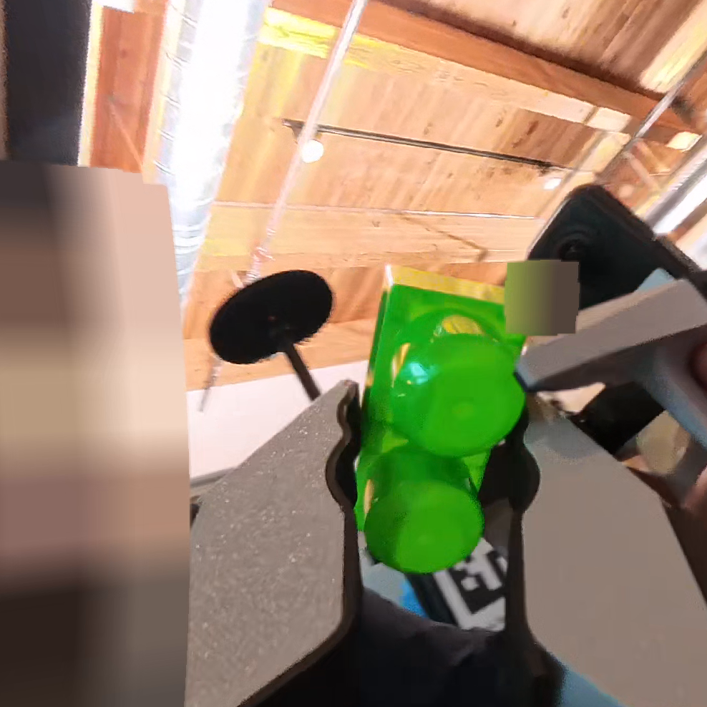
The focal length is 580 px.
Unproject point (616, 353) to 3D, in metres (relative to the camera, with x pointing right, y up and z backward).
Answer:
(0.054, -0.001, -0.111)

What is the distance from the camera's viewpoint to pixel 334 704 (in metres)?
0.07

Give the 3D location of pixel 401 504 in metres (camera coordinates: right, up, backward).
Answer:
(0.010, -0.031, -0.111)

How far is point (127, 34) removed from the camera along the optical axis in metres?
2.63

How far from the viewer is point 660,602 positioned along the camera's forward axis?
67 millimetres

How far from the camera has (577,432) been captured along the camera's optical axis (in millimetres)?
106

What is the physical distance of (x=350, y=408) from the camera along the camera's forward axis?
0.398 feet

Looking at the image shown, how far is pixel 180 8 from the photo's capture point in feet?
6.30

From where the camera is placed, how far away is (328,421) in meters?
0.12

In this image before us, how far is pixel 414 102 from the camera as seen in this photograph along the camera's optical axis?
3509mm

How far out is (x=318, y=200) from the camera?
3.78 meters

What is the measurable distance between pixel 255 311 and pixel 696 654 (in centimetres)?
171.1

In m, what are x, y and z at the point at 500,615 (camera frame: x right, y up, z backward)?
(0.240, -0.428, -0.850)
